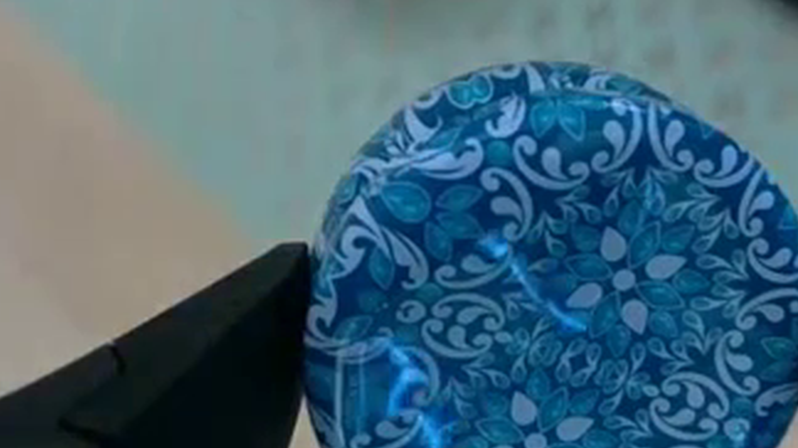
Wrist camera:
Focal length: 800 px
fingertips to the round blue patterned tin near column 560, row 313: 21 mm
